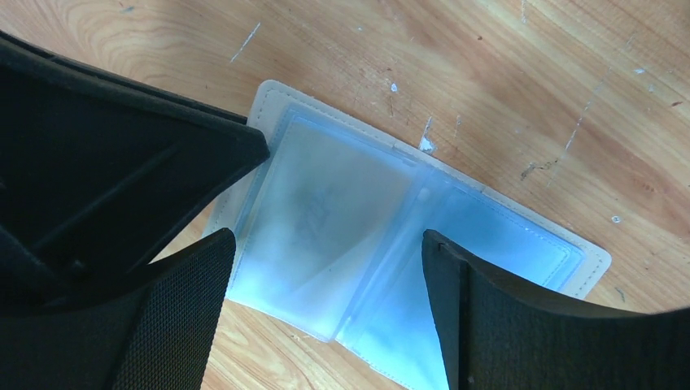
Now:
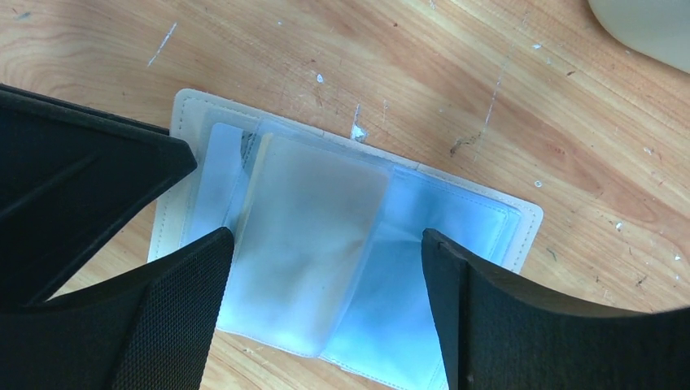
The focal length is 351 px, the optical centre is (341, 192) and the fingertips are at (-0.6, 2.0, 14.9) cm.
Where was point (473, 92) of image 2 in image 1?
[555, 115]
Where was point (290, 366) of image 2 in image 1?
[333, 357]
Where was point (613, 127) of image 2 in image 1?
out of view
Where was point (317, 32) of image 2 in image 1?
[396, 41]
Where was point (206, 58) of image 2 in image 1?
[284, 59]
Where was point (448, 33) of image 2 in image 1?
[537, 50]
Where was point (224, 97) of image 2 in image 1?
[305, 92]
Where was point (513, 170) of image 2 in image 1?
[589, 201]
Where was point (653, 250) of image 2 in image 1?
out of view
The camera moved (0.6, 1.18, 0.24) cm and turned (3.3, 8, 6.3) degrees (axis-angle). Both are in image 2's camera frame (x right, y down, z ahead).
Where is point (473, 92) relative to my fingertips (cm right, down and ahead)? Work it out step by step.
Match in image 1: (555, 115)
Lens distortion: small
Without the rotation = (555, 115) rotated by (-3.3, -8, -6.3) degrees = (483, 122)
Parallax in y = 122 − 92 = 30 px
Pixels from centre = 122 − 192 = -70 px
Depth = (focal length × move down − pixels from centre × move ahead) / parallax = (351 × 1.18 − (-70) × 0.24) / 30 = (414.18 − (-16.8)) / 30 = 430.98 / 30 = 14.4 cm
Right of the camera = (x − centre x) × depth / focal length = (473 − 341) × 14.4 / 351 = 5.4 cm
Down from the camera = (y − centre y) × depth / focal length = (92 − 192) × 14.4 / 351 = -4.1 cm
From the fingertips = (right, down, depth) − fingertips = (5.4, -4.1, 14.4) − (-0.6, 2.0, 14.9) = (6.0, -6.1, -0.5) cm
Would the fingertips close on that exact spot? no
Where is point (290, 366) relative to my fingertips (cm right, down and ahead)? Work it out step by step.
Match in image 1: (333, 357)
Lens distortion: small
Without the rotation = (333, 357) rotated by (-3.3, -8, -6.3) degrees = (303, 387)
Parallax in y = 387 − 366 = 21 px
Pixels from centre = 387 − 192 = 195 px
Depth = (focal length × move down − pixels from centre × move ahead) / parallax = (351 × 1.18 − 195 × 0.24) / 21 = (414.18 − 46.8) / 21 = 367.38 / 21 = 17.5 cm
Right of the camera = (x − centre x) × depth / focal length = (290 − 341) × 17.5 / 351 = -2.5 cm
Down from the camera = (y − centre y) × depth / focal length = (366 − 192) × 17.5 / 351 = 8.7 cm
From the fingertips = (right, down, depth) − fingertips = (-2.5, 8.7, 17.5) − (-0.6, 2.0, 14.9) = (-1.9, 6.7, 2.6) cm
Would the fingertips close on that exact spot? no
